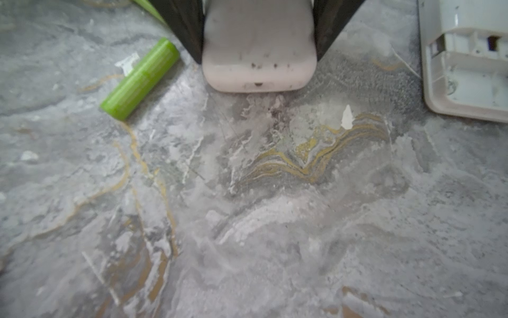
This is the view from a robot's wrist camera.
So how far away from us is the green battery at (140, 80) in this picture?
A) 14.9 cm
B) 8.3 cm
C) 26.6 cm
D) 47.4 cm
B
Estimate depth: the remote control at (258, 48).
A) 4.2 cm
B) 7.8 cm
B
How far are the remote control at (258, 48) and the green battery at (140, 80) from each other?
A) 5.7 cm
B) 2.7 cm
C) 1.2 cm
A
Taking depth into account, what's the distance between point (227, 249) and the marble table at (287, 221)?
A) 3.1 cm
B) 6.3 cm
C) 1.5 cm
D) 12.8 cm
A
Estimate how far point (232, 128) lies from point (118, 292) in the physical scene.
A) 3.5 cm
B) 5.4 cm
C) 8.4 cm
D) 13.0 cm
C
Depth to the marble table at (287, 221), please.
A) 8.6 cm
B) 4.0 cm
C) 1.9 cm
A
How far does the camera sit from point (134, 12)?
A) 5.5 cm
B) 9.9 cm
B
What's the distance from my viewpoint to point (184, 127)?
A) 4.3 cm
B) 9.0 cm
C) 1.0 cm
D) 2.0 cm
B
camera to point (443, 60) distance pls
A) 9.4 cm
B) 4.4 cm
A
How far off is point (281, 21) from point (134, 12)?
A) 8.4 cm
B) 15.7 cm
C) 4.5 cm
A
